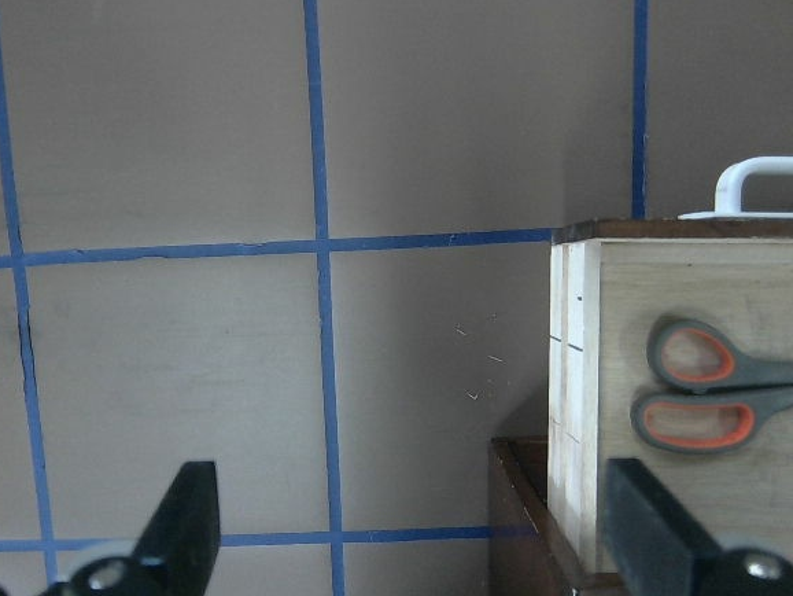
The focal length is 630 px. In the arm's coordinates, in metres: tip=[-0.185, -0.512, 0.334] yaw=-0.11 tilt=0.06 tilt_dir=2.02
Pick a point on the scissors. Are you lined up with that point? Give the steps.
Scissors: at (736, 392)
Where the gripper would land: (387, 341)
Offset right in the image ≈ 0.192 m
Offset up in the image ≈ -0.010 m
Image right, in the arm's axes = (cos(yaw), sin(yaw)) = (cos(-0.11), sin(-0.11)) = (0.994, -0.110)
Image up, in the arm's axes = (-sin(yaw), cos(yaw)) = (0.110, 0.994)
Move = offset right · image right + offset up · image up = 0.192 · (0.994, -0.110) + (-0.010) · (0.110, 0.994) = (0.190, -0.031) m
New position = tip + move = (-0.185, -0.512) + (0.190, -0.031) = (0.005, -0.543) m
Length of the move = √(0.190² + (-0.031)²) = 0.193 m
Lined up (within 0.02 m)? 0.193 ≥ 0.02, so no
